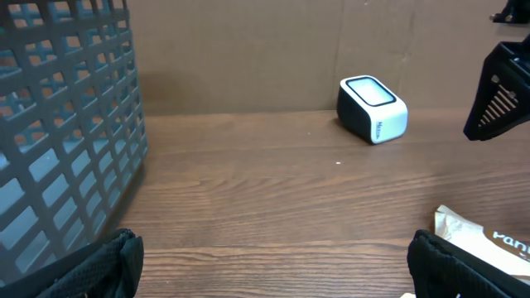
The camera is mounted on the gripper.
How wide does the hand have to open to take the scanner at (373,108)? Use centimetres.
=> 10.2 cm.
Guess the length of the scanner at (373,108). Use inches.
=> 5.7 in.
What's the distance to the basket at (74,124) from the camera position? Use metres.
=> 0.217 m.
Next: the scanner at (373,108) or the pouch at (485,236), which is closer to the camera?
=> The pouch.
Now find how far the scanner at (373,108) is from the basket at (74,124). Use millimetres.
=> 424 mm.
